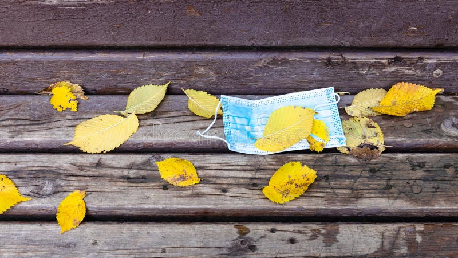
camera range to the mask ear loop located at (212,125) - 682 mm
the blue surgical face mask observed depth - 701 mm
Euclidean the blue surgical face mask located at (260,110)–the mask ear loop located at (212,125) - 76 mm
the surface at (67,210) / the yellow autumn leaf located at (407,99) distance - 498 mm
